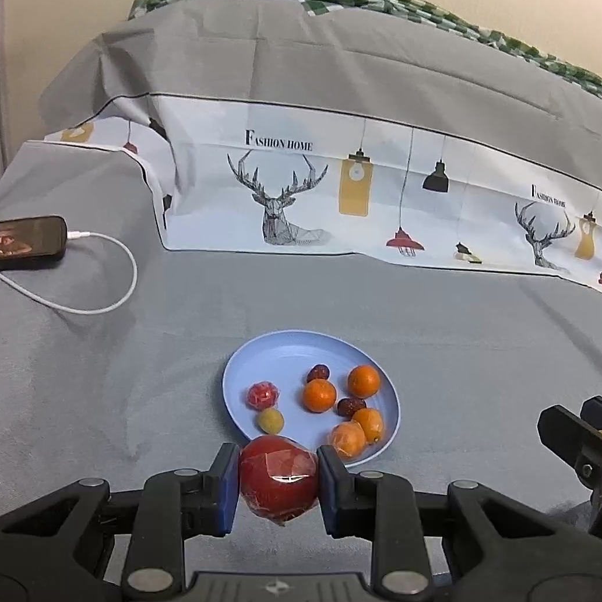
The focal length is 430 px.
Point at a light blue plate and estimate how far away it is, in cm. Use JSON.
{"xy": [281, 358], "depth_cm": 51.7}
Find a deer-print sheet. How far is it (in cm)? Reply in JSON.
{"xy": [278, 179], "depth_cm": 75.8}
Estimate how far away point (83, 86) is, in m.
0.65
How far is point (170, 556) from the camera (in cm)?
6.7
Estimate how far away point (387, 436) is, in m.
0.45
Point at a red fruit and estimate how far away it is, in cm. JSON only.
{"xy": [278, 476], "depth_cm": 12.4}
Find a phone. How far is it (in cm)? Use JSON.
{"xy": [25, 243], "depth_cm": 33.4}
